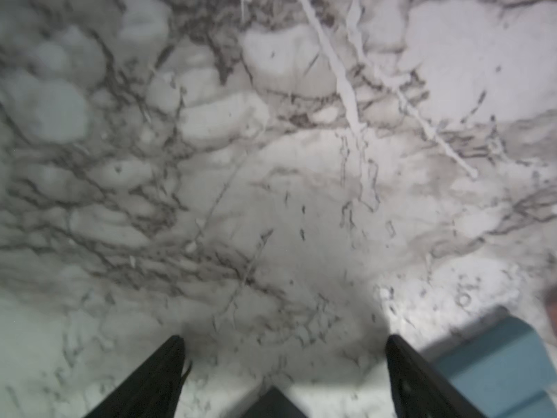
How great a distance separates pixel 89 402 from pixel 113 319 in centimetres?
3.7

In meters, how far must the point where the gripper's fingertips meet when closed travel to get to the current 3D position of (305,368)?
0.014

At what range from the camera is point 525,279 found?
0.091 meters

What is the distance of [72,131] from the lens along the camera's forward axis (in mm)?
86

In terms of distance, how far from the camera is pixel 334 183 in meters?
0.088

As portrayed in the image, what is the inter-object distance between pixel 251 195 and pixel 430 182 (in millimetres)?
67

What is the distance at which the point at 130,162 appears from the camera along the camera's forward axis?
8.7 cm

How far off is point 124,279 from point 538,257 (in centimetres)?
16.2

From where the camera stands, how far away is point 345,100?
84 millimetres

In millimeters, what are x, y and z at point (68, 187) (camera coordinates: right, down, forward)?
(-79, -8, 88)

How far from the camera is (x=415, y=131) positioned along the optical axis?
0.085 m

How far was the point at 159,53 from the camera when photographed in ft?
0.272

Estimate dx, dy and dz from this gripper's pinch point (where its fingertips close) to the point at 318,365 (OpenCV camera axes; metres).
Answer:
(0.015, 0.009, 0.001)

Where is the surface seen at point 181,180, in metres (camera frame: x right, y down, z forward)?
(-0.036, -0.010, 0.088)

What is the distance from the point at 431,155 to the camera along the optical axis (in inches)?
3.39

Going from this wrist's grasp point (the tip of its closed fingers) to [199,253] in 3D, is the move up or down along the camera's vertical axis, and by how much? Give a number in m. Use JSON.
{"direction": "up", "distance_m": 0.035}

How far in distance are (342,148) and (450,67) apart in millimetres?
45

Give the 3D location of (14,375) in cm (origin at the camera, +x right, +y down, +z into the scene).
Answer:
(-10.9, 6.4, 9.7)

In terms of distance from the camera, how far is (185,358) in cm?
9.5

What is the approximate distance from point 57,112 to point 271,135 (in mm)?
77

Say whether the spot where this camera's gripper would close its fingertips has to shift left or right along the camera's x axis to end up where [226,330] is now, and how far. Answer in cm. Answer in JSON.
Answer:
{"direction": "left", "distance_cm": 2.2}

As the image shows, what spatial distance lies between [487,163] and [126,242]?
139 mm
